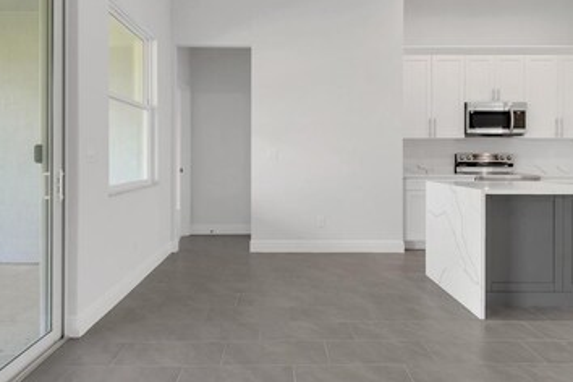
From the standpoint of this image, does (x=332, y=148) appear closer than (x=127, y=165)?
No

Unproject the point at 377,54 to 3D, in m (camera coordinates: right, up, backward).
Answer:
(1.08, 1.62, -5.46)

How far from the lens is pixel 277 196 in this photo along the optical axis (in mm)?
5606

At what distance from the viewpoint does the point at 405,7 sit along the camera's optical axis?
631cm

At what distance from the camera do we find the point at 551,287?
364 centimetres

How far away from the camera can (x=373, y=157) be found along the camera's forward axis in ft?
18.3

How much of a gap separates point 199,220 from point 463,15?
15.1ft

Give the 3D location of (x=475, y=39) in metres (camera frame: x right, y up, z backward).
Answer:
(2.56, 2.06, -6.27)

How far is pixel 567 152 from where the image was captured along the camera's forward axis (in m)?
6.37

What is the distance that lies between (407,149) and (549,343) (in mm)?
3802

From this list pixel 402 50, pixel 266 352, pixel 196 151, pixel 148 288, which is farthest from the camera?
pixel 196 151

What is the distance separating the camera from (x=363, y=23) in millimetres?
5443

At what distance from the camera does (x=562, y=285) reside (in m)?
3.64

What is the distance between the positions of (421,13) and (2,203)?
5.68 meters

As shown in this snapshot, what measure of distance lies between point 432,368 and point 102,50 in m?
2.92

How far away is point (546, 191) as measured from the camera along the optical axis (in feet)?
11.2

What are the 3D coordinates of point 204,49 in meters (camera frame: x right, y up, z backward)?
(-1.13, 1.98, -6.41)

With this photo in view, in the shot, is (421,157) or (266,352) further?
(421,157)

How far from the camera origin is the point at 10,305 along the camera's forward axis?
2477 mm

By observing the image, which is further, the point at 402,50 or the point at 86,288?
the point at 402,50

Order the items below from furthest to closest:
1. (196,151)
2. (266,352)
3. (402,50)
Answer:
(196,151) → (402,50) → (266,352)

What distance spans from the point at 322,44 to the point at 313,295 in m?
2.99

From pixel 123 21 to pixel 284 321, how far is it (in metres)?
2.70
